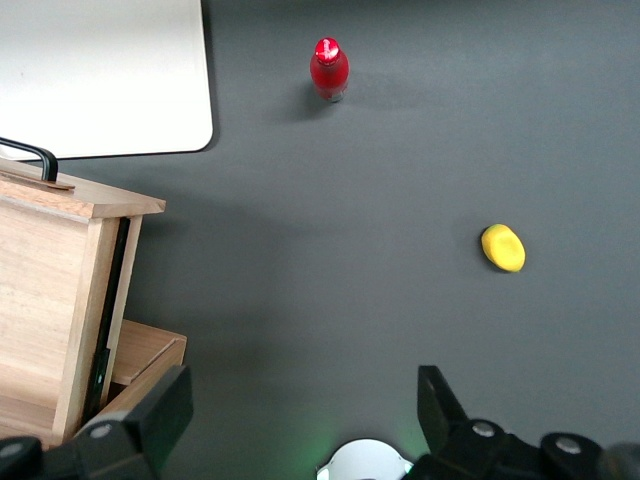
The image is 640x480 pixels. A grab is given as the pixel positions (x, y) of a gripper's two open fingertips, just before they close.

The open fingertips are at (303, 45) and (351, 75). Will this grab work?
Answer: Yes

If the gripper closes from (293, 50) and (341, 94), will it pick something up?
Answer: No

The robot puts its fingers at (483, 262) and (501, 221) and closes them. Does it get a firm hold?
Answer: Yes

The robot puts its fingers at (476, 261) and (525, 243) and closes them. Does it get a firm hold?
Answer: Yes

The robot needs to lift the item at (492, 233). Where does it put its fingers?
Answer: [[495, 271], [504, 219]]

